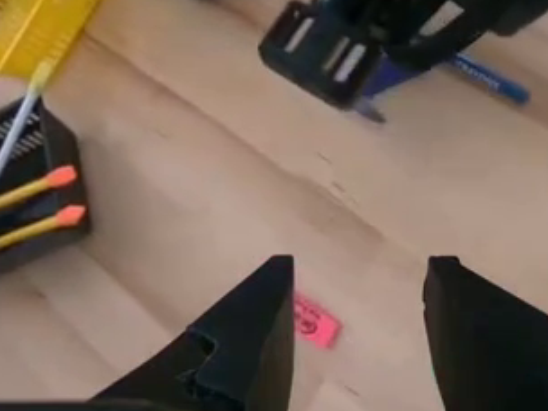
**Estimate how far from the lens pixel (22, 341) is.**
approximately 18.2 in

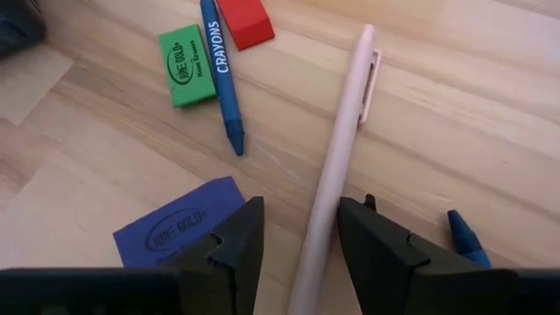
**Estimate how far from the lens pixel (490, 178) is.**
approximately 4.3 in

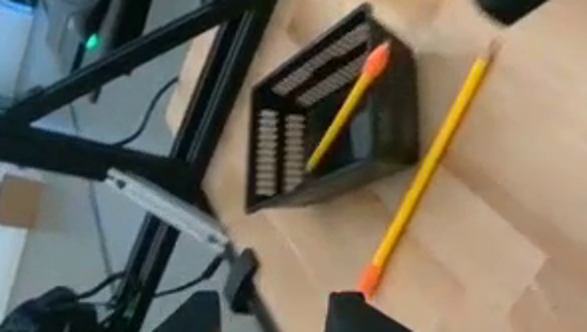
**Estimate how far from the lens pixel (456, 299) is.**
approximately 15.5 in

